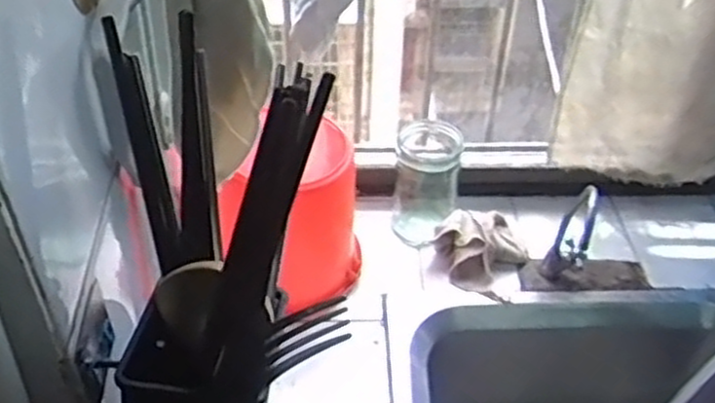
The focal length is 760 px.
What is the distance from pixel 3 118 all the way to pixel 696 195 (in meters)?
1.054

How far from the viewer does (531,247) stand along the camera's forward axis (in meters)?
1.052

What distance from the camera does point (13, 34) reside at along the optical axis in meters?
0.288

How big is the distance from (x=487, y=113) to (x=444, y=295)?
10.19 inches

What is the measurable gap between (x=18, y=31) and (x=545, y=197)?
0.923m

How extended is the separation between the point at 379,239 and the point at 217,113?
56.7 centimetres

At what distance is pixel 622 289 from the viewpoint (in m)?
0.991

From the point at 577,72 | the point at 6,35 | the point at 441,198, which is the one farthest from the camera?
the point at 441,198

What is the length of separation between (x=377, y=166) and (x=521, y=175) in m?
0.211

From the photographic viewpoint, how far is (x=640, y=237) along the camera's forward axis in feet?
3.546

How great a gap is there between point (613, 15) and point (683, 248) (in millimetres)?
358

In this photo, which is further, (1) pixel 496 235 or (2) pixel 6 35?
(1) pixel 496 235

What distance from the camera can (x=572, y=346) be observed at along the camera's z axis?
1.001 m

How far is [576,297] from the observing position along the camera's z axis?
0.978 meters

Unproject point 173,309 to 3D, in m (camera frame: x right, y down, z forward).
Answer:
(-0.076, 0.044, 0.314)

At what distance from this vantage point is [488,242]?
3.285 ft

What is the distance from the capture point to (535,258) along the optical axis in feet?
3.413

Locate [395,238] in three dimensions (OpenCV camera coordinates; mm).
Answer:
(53, 51, 1050)

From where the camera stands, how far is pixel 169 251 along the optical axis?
326 mm

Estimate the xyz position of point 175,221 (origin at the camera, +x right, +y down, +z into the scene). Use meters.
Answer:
(-0.077, 0.008, 0.324)

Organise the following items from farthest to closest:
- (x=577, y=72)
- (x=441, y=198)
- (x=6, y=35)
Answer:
(x=441, y=198) > (x=577, y=72) > (x=6, y=35)

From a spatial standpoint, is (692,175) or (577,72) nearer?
(577,72)

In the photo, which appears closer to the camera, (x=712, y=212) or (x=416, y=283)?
(x=416, y=283)
